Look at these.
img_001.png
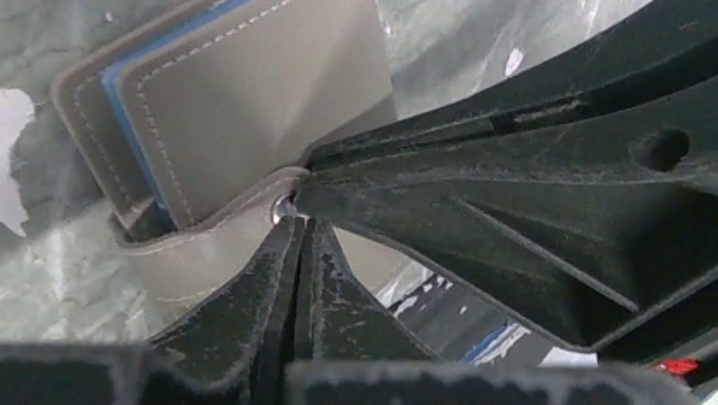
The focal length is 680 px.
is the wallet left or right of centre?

left

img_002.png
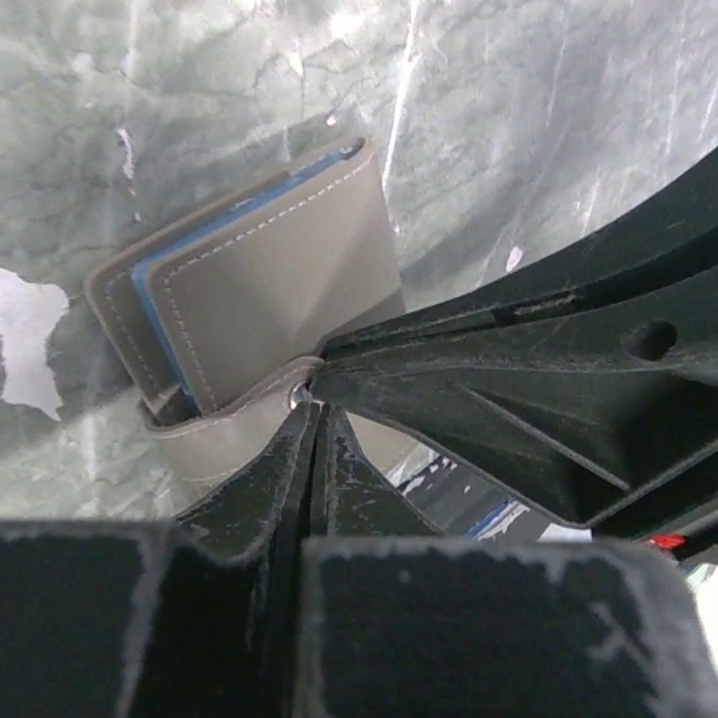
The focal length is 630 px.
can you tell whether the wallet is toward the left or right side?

left

